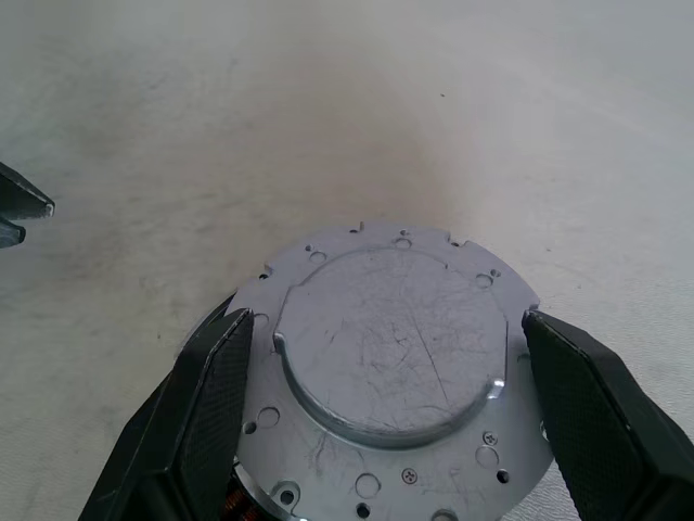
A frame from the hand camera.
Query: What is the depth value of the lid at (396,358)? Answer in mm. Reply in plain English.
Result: Estimated at 91 mm.
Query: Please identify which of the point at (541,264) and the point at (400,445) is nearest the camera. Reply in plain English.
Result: The point at (400,445) is nearer.
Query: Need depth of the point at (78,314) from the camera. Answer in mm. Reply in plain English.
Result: About 149 mm from the camera.
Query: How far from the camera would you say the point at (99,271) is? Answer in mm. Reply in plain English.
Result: Around 161 mm.
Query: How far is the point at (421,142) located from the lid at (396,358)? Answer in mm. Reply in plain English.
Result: About 136 mm apart.
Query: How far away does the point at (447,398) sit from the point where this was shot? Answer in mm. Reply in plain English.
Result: It's roughly 85 mm from the lens.
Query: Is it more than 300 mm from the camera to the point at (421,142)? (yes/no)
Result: No
